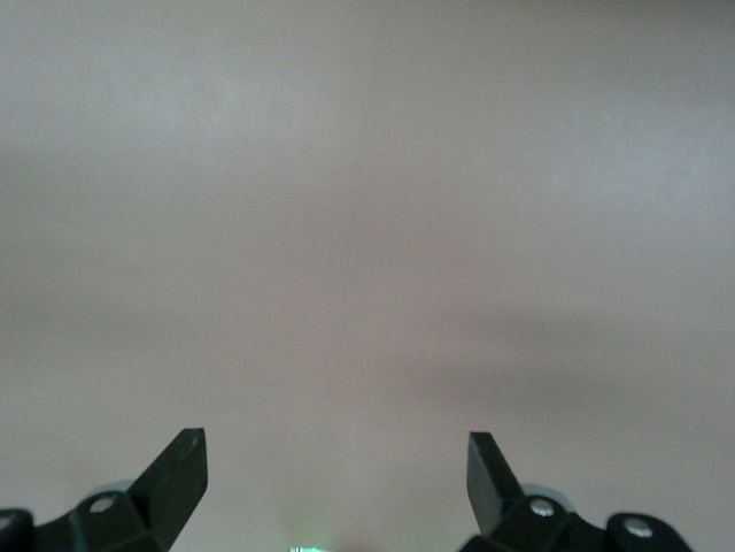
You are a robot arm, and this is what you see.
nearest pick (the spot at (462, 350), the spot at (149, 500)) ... The spot at (149, 500)
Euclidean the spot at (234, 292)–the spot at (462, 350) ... 31.3cm
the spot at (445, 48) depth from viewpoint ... 52.8cm
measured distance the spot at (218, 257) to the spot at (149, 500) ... 49.5cm
